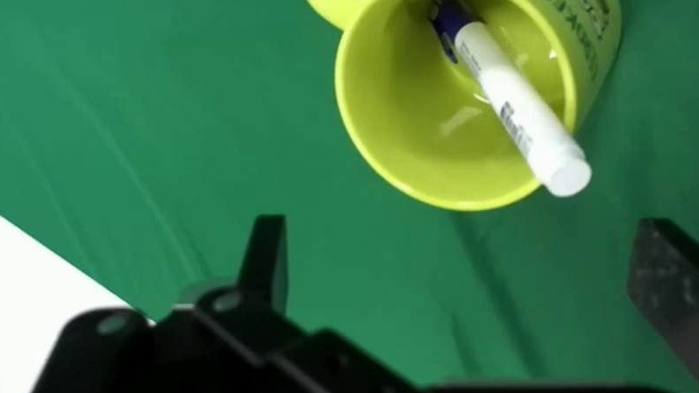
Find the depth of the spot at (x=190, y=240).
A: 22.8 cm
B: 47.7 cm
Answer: B
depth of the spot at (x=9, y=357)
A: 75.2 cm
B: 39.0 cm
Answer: A
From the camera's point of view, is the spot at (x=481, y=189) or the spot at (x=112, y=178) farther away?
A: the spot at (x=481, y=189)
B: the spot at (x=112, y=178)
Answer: B
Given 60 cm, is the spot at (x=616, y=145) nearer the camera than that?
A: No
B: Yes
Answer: B
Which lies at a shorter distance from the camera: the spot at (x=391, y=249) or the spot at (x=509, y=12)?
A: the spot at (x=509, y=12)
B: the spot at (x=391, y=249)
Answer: A
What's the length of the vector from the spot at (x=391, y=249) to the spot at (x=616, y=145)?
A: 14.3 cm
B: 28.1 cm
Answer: A
